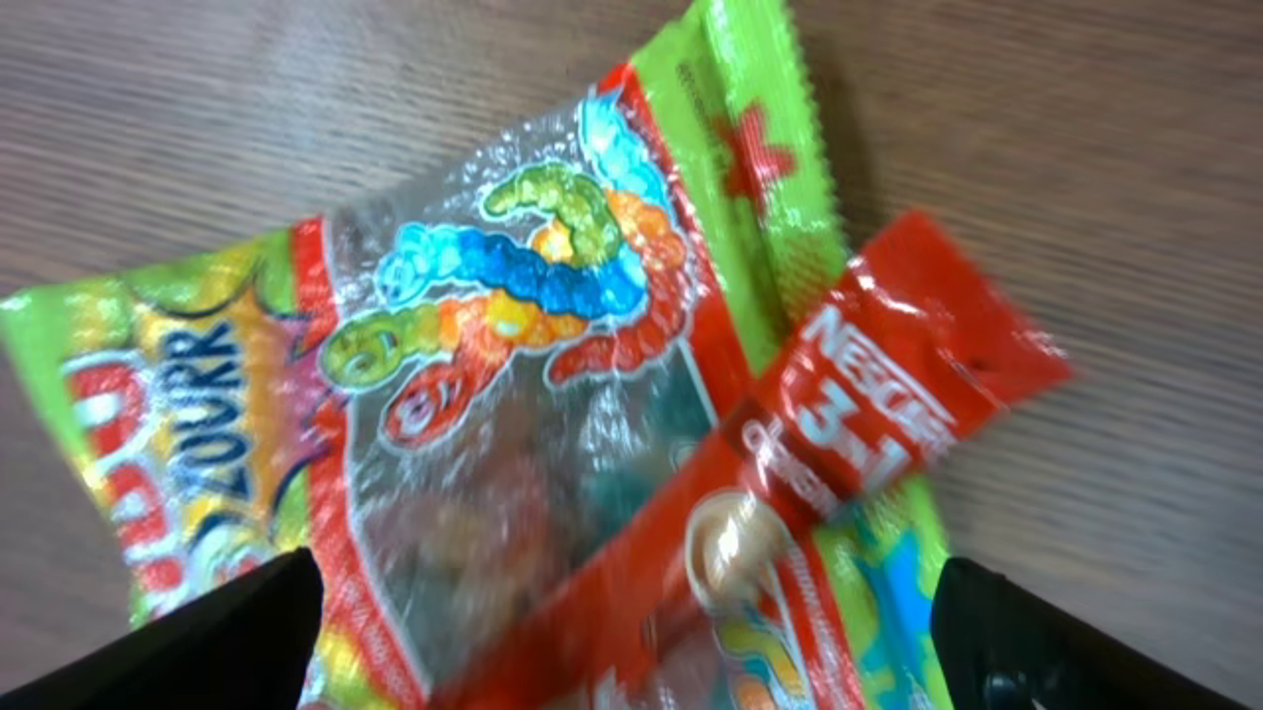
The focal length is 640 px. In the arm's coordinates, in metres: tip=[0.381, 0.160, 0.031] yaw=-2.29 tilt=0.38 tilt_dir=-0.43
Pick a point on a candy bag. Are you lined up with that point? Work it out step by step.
Candy bag: pixel (405, 387)
Where the gripper would land: (629, 568)
Offset right in the picture: about -0.042 m
Offset up in the picture: about 0.027 m
Picture right, in the arm's axes = (cos(yaw), sin(yaw)) = (cos(-2.29), sin(-2.29)) = (-0.659, -0.752)
Picture up, in the arm's axes = (-sin(yaw), cos(yaw)) = (0.752, -0.659)
Move = offset right * picture right + offset up * picture up = -0.042 * (-0.659, -0.752) + 0.027 * (0.752, -0.659) = (0.048, 0.014) m
Target = tip + move = (0.381, 0.160) + (0.048, 0.014) = (0.429, 0.174) m
Distance to move = sqrt(0.048^2 + 0.014^2) = 0.050 m
Lined up (within 0.02 m)? 0.050 >= 0.02, so no
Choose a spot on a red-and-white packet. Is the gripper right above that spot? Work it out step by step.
Red-and-white packet: pixel (914, 355)
Where the gripper would land: (629, 568)
Offset right in the picture: about 0.041 m
Offset up in the picture: about 0.035 m
Picture right, in the arm's axes = (cos(yaw), sin(yaw)) = (cos(-2.29), sin(-2.29)) = (-0.659, -0.752)
Picture up, in the arm's axes = (-sin(yaw), cos(yaw)) = (0.752, -0.659)
Move = offset right * picture right + offset up * picture up = 0.041 * (-0.659, -0.752) + 0.035 * (0.752, -0.659) = (-0.001, -0.054) m
Target = tip + move = (0.381, 0.160) + (-0.001, -0.054) = (0.380, 0.106) m
Distance to move = sqrt((-0.001)^2 + (-0.054)^2) = 0.054 m
Lined up (within 0.02 m)? 0.054 >= 0.02, so no
